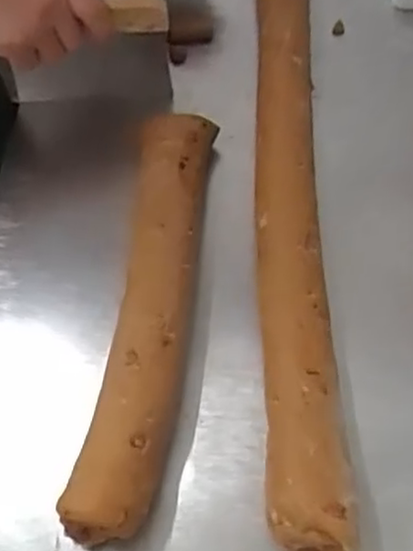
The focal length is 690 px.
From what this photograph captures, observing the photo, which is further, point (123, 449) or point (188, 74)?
point (188, 74)

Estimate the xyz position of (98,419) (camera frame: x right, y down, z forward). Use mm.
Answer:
(-72, 96, 464)

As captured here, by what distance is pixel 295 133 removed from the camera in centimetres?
59.8

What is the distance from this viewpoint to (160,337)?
494 millimetres

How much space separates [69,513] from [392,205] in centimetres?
38.8

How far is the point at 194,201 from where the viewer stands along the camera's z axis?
568 mm

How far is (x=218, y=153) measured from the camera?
652 mm

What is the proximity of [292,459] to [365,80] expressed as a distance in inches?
16.32

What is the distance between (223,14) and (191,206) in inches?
12.33

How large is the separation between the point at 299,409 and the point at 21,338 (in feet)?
0.750

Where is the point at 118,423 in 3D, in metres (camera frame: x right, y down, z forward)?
(-0.058, 0.098, 0.461)

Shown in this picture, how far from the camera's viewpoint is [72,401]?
53.5 centimetres

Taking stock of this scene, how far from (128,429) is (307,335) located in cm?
14.1

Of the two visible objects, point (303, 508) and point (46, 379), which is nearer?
point (303, 508)

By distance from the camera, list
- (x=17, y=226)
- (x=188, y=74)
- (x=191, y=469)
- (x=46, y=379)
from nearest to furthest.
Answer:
(x=191, y=469) < (x=46, y=379) < (x=17, y=226) < (x=188, y=74)

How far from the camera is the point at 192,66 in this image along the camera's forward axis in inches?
27.35

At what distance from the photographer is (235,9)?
2.546 feet

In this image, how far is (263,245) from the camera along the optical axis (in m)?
0.539

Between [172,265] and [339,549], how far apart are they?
23.4cm

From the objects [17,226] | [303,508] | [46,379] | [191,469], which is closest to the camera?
[303,508]

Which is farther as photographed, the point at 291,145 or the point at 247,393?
the point at 291,145

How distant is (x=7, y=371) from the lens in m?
0.542

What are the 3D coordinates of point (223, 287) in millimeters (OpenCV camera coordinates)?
(17, 12, 669)
